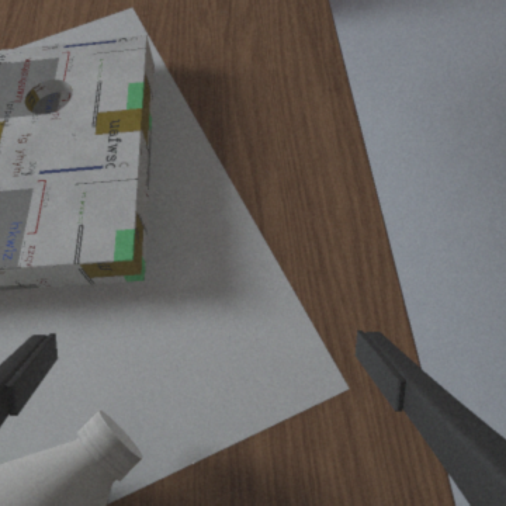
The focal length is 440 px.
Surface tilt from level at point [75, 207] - 0°
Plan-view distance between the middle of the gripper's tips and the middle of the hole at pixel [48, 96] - 24.3 cm
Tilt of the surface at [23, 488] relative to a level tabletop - 32°
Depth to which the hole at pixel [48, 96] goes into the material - 1.2 cm
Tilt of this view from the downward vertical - 28°
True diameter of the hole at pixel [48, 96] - 3.6 cm
